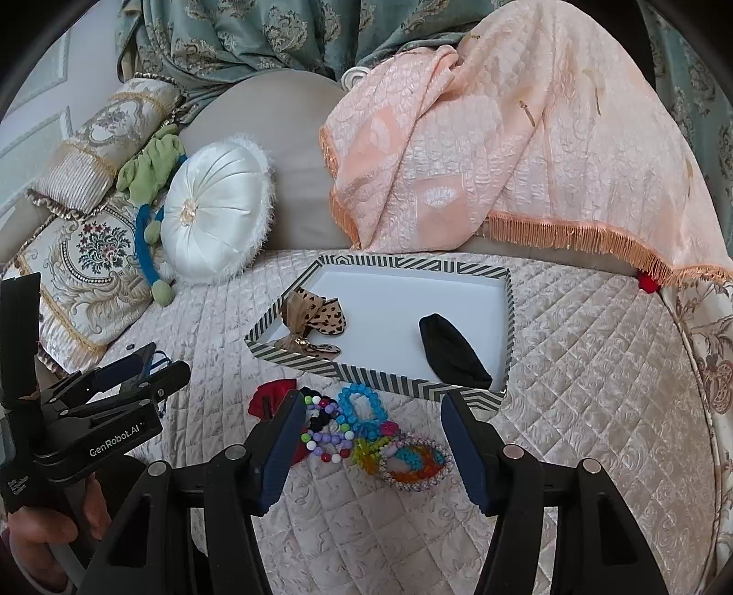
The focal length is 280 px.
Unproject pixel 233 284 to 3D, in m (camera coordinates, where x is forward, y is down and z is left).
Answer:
(0.575, -0.089, 0.301)

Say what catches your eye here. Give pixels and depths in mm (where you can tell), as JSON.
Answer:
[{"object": "red bow", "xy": [271, 398], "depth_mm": 294}, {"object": "blue bead bracelet", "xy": [363, 405]}, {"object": "leopard-print bow", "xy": [315, 316], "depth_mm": 349}, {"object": "striped tray", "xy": [380, 373], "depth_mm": 281}]

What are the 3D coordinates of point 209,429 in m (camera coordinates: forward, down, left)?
(0.293, 0.129, 0.197)

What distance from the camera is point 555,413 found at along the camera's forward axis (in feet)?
0.78

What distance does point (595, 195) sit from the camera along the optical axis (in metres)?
0.33

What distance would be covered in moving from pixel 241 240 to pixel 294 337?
13.10 inches

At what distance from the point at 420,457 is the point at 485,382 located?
92mm

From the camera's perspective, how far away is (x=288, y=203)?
0.62 m

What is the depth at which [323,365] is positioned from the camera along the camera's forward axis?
0.32 metres

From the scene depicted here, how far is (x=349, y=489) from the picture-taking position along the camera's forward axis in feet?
0.74

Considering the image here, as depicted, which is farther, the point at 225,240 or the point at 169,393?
the point at 225,240

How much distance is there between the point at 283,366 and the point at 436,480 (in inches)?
9.50

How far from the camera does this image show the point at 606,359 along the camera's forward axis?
26.6 cm

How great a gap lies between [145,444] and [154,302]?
491mm

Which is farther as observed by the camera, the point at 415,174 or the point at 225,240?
the point at 225,240

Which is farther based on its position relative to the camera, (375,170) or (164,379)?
(375,170)

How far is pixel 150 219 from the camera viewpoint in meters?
0.61

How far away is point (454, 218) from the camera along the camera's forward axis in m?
0.46
